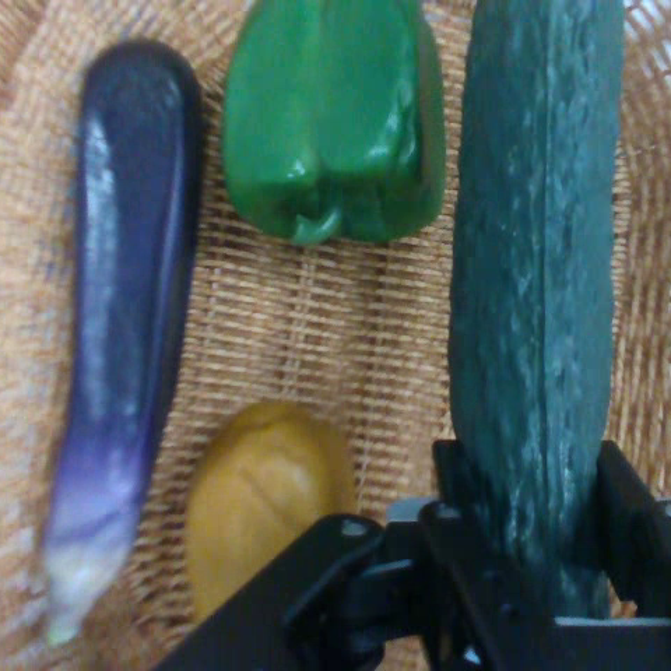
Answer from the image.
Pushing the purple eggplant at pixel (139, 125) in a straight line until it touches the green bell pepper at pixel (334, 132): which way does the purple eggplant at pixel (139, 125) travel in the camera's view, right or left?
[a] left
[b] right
b

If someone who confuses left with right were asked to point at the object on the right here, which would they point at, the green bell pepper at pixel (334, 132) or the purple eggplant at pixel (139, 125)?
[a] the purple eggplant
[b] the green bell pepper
a

